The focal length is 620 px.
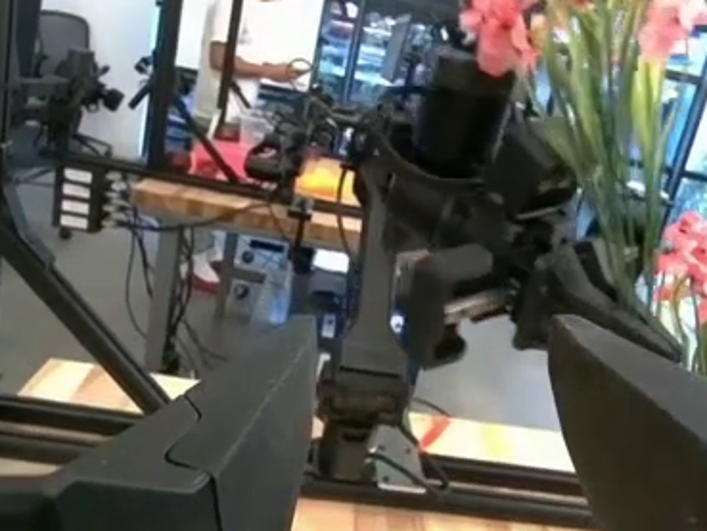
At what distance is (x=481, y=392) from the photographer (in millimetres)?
2646

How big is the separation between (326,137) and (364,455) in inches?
46.28

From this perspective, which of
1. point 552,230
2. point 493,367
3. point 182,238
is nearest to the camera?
point 552,230

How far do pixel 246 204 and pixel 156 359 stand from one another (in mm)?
487

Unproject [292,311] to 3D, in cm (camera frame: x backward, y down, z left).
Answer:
(-288.3, 20.7, 27.5)

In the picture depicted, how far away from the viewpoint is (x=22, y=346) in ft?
7.654

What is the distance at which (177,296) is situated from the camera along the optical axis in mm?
1719

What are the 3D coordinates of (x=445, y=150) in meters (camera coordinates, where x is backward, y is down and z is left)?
(-0.379, -0.071, -0.057)

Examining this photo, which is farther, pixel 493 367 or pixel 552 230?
pixel 493 367

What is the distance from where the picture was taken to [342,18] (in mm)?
4386

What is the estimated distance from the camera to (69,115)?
65.34 inches

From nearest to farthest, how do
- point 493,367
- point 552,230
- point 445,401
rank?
point 552,230, point 445,401, point 493,367

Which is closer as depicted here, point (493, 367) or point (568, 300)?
point (568, 300)

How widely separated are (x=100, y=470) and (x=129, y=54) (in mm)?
3932

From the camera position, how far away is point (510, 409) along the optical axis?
254.8 cm

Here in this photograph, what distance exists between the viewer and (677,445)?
68 millimetres

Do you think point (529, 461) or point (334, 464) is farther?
point (529, 461)

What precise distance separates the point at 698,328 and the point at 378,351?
28.8 cm

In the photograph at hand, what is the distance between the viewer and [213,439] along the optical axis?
0.215 feet

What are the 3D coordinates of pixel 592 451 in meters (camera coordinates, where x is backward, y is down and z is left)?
(-0.089, 0.027, -0.035)

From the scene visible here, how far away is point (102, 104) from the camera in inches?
72.01

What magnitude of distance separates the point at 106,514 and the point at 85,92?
1908 mm

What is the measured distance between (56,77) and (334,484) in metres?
1.461
